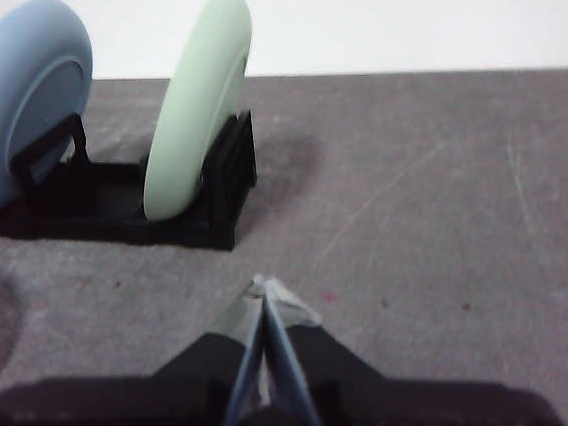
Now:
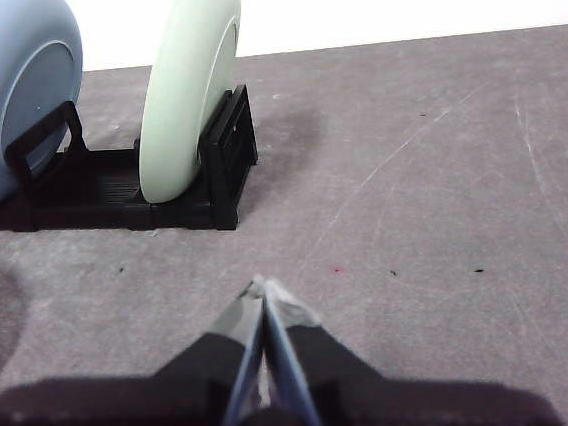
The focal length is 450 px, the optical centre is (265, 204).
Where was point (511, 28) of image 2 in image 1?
[507, 68]
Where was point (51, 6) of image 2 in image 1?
[68, 24]
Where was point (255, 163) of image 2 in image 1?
[254, 185]
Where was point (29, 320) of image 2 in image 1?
[24, 330]
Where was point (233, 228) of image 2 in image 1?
[230, 249]
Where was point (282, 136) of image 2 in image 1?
[281, 160]
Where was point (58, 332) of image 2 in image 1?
[53, 344]
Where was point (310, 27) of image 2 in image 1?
[314, 53]
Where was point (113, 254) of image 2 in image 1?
[110, 268]
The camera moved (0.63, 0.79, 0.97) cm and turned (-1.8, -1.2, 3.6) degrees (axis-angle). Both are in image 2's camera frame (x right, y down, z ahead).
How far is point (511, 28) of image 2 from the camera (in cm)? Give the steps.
In image 1: (507, 68)
Lens distortion: small
Corrected for the turn = (507, 68) rotated by (1.8, 1.2, -3.6) degrees = (512, 35)
Shift in y = 35 - 28 = 7 px, too small to triangulate
Estimated depth ≈ 68.3 cm
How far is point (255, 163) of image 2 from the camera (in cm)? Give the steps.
In image 1: (254, 185)
Lens distortion: small
Corrected for the turn = (254, 185) rotated by (1.8, 1.2, -3.6) degrees = (262, 171)
Shift in y = 171 - 163 = 8 px, too small to triangulate
Estimated depth ≈ 44.6 cm
